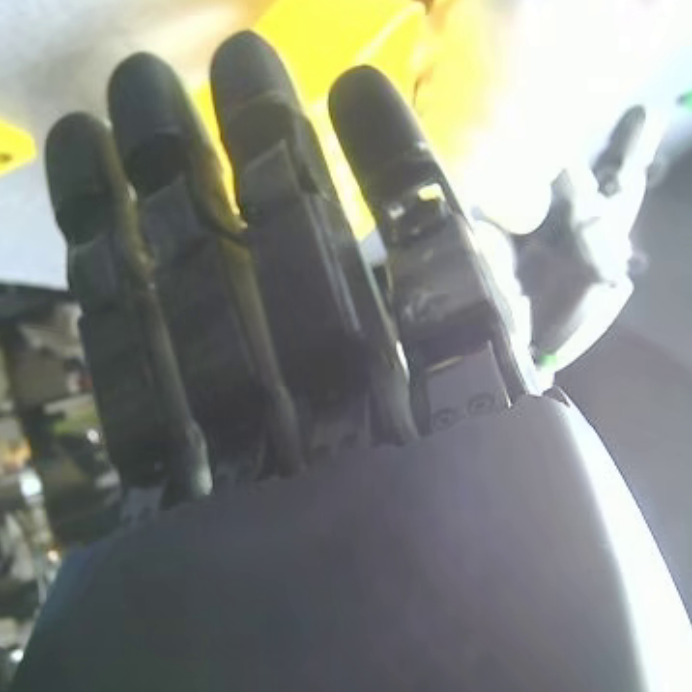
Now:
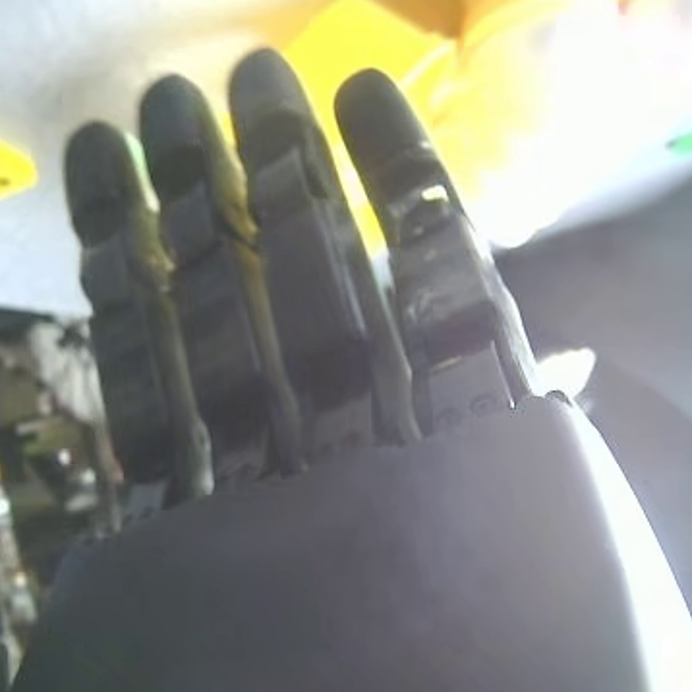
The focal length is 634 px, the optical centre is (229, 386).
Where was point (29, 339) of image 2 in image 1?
[55, 318]
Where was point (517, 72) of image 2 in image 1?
[489, 28]
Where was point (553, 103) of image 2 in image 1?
[526, 57]
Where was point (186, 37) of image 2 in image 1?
[166, 9]
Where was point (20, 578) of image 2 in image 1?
[52, 554]
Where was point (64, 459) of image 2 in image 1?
[93, 437]
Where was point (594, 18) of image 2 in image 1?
out of view
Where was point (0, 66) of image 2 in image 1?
out of view
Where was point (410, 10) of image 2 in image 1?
out of view
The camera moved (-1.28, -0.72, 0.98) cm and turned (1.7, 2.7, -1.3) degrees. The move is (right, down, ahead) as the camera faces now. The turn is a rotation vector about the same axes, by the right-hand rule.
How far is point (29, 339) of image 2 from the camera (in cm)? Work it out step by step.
Match in image 1: (55, 318)
Lens distortion: small
Without the rotation = (55, 318) rotated by (-1.7, -2.7, 1.3) degrees = (24, 332)
Parallax in y = 332 − 339 = -7 px, too small to triangulate
Depth by eye ≈ 91.7 cm
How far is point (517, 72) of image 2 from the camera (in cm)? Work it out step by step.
Match in image 1: (489, 28)
Lens distortion: small
Without the rotation = (489, 28) rotated by (-1.7, -2.7, 1.3) degrees = (458, 64)
Parallax in x = 458 − 517 = -59 px
Pixels from centre = 458 − 229 = 229 px
Depth = (focal length × move right − pixels from centre × move ahead) / parallax = (634 × (-1.28) − 229 × 0.98) / (-59) = (-811.52 − 224.42) / (-59) = -1035.94 / (-59) = 17.6 cm
